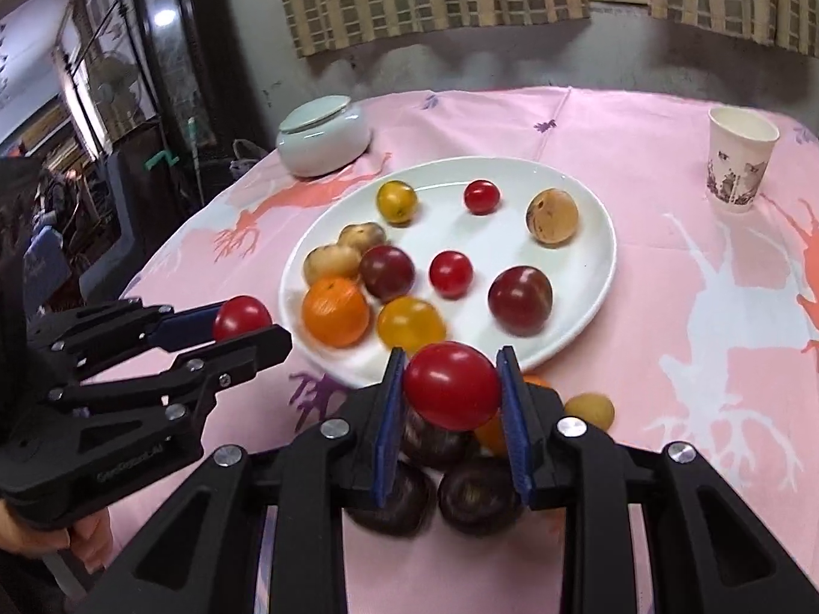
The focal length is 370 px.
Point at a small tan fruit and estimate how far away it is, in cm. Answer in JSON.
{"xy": [551, 215], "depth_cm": 26.4}
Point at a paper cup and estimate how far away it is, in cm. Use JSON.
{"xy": [745, 139], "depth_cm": 21.8}
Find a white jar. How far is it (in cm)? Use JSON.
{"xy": [327, 131], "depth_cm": 44.4}
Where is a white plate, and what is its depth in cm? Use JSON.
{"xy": [497, 239], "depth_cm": 30.3}
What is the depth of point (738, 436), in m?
0.144
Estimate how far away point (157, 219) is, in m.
1.419
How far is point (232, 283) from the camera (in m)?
0.335
